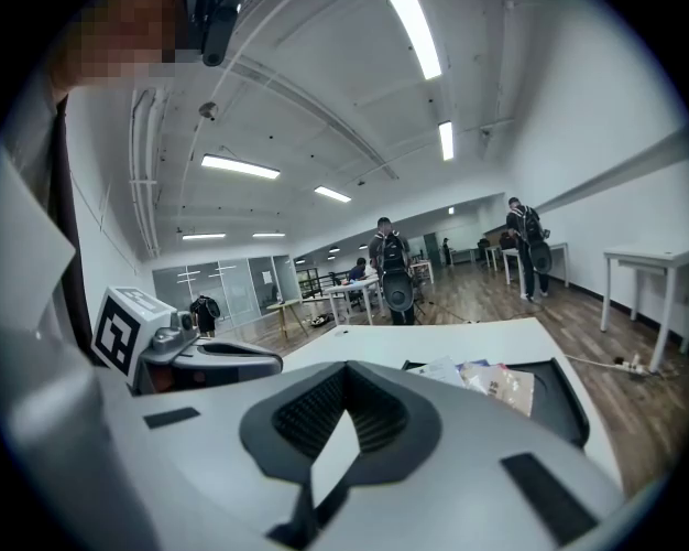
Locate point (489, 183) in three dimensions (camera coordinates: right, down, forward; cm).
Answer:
(352.4, -228.7, 299.4)

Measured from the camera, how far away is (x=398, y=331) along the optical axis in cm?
57.5

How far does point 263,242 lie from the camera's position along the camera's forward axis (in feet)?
17.998

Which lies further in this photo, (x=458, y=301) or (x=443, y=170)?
(x=443, y=170)

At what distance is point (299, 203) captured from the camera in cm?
466.5

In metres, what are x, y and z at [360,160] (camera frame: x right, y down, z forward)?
(0.339, -2.536, 3.249)

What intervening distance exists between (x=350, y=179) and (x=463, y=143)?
108.79 inches

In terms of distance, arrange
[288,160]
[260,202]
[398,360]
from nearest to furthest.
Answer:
1. [398,360]
2. [288,160]
3. [260,202]

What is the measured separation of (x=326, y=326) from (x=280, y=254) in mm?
3531

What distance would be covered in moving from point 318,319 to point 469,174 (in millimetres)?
5046

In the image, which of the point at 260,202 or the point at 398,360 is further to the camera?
the point at 260,202

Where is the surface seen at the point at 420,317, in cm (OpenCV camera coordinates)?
(124.0, 68.6, 250.5)

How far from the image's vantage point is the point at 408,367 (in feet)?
0.819

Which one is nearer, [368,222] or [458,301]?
[458,301]

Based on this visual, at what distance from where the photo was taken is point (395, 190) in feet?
13.609

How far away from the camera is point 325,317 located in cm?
354.5

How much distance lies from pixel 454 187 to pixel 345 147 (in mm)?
2840

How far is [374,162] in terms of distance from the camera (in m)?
3.256

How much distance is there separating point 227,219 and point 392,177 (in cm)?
484.2

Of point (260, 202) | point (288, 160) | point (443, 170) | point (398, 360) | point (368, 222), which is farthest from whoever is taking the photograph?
point (368, 222)

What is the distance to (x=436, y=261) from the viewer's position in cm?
506.8

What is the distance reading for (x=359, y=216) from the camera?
4.793m

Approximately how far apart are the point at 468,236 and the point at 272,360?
6.159m
